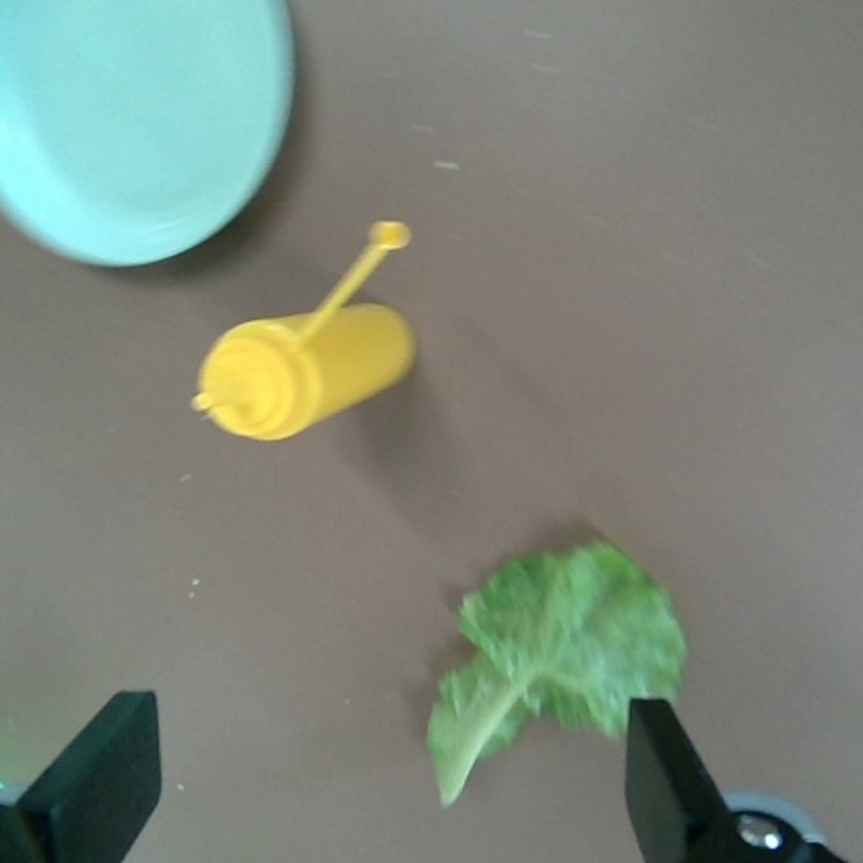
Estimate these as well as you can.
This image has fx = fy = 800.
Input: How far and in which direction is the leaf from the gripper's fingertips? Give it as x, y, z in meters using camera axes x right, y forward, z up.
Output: [0.076, 0.267, -0.053]
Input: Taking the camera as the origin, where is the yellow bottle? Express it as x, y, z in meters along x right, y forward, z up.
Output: [-0.066, 0.298, 0.019]
